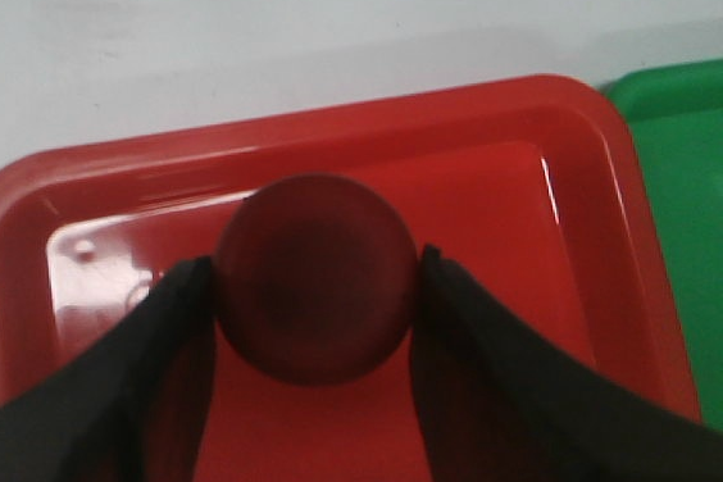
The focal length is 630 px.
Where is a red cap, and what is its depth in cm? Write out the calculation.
Location: (315, 277)
Opposite edges: (315, 173), (315, 385)
Span in pixels = 385 − 173 = 212 px
Real span ≈ 3.8 cm
Distance from the camera = focal length × real span / span in pixels = 630 × 3.8 / 212 = 11.3 cm
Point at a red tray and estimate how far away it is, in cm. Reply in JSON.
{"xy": [518, 109], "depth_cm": 26.4}
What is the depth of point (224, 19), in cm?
27.6
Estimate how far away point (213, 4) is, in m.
0.28
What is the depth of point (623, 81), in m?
0.28
